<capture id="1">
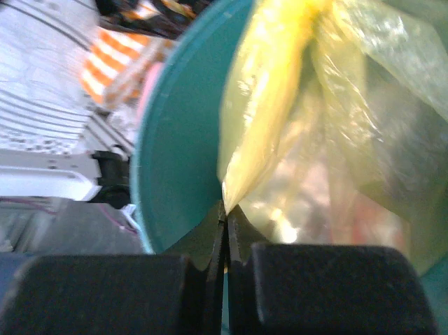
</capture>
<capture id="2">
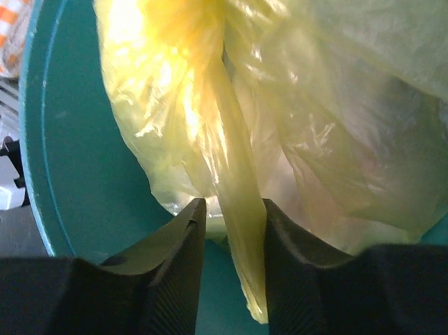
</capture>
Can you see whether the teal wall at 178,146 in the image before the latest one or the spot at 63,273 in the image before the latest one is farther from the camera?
The teal wall at 178,146 in the image before the latest one
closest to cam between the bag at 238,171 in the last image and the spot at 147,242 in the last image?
The spot at 147,242 in the last image
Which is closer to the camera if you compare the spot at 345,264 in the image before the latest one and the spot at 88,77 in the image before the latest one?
The spot at 345,264 in the image before the latest one
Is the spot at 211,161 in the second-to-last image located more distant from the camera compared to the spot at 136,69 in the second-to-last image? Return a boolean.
False
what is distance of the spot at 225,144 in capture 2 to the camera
~11.6cm
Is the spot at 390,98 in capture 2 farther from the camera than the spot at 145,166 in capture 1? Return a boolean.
False
